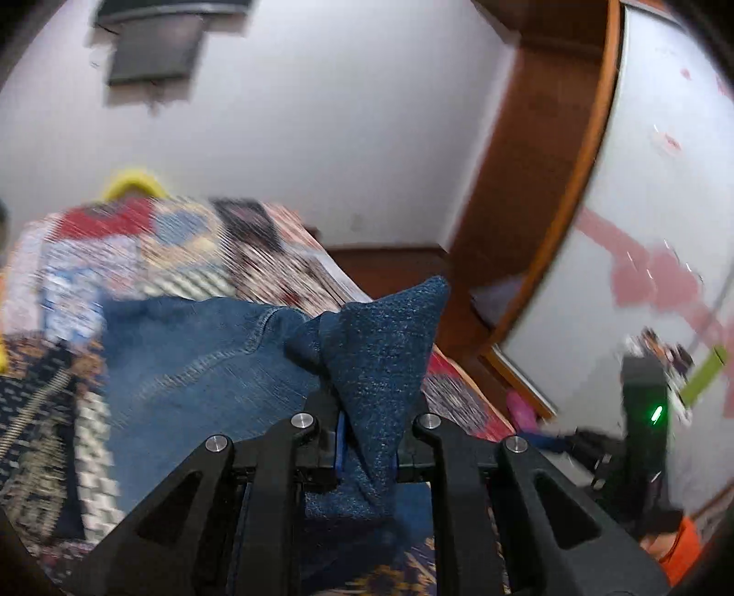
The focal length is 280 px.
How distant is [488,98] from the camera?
1.471 m

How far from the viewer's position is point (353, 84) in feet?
3.485

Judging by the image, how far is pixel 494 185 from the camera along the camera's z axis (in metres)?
1.654

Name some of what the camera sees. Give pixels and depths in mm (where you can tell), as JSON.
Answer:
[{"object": "patchwork bedspread", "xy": [152, 248], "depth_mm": 385}, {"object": "jeans", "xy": [193, 367]}]

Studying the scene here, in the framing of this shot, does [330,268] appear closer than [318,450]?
No

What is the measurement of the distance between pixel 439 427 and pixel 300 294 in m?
0.436

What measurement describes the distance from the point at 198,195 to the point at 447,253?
1722 millimetres

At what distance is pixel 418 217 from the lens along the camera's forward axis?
6.183 ft

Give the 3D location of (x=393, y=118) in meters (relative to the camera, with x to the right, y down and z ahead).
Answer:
(0.133, -0.962, 1.294)

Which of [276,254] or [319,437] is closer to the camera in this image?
[319,437]

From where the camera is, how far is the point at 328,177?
1.348m

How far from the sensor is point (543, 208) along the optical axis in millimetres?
1396

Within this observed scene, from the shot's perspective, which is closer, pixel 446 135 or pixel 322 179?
pixel 322 179

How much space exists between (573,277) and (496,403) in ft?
1.996

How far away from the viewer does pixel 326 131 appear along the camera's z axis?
117.4 centimetres

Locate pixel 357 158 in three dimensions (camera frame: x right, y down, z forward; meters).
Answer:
(-0.060, -0.729, 1.357)

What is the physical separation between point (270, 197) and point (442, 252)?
139.2 cm

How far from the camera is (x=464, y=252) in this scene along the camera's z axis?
194.7 cm
